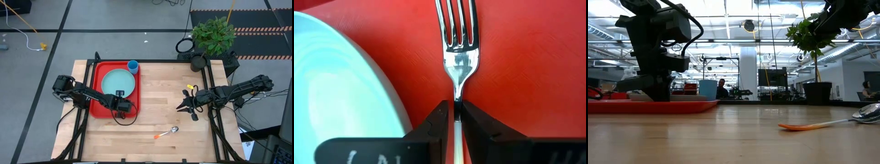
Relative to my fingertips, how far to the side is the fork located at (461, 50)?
Roughly 0.3 centimetres to the right for the fork located at (461, 50).
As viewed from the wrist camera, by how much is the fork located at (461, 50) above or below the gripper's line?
Go 4.2 centimetres up.
